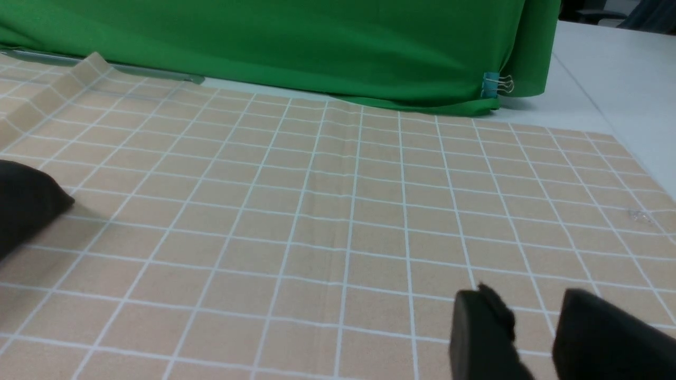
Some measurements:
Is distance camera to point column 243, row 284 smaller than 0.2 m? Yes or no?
no

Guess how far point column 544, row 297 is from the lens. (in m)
Maybe 0.355 m.

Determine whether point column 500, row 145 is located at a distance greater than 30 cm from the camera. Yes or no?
yes

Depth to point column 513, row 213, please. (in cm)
It's 44.6 cm away.

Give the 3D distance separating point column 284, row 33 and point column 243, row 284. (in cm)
It comes to 39.4 cm.

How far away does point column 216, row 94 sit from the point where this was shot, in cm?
About 60.6 cm.

